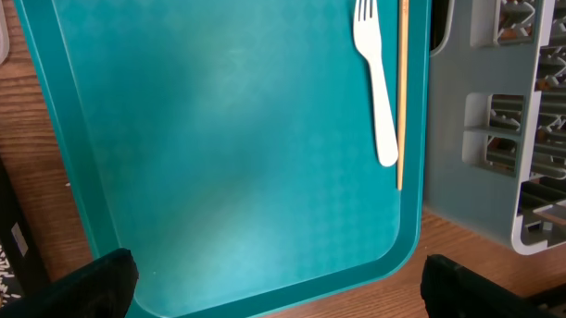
[request] Estimate the distance between the camera and the spot at pixel 430,173.
A. 30 cm
B. 46 cm
[reply] A
[request] I'm wondering how far the fork at 375,83 is from the spot at pixel 231,264.
A. 21 cm
B. 30 cm
[reply] A
[request] depth of the spot at pixel 231,264
A. 13 cm
B. 3 cm
C. 28 cm
D. 6 cm
[reply] C
[request] Estimate the distance between the camera and the fork at 375,83.
A. 11 cm
B. 17 cm
C. 27 cm
[reply] C
[request] What is the distance between the camera and the spot at pixel 440,159?
A. 46 cm
B. 29 cm
[reply] B
[request] Depth reading at the spot at pixel 296,55?
A. 25 cm
B. 51 cm
C. 12 cm
[reply] A
[request] Estimate the real-world distance between the spot at pixel 296,55 and the spot at pixel 47,228.
A. 24 cm
B. 16 cm
[reply] A
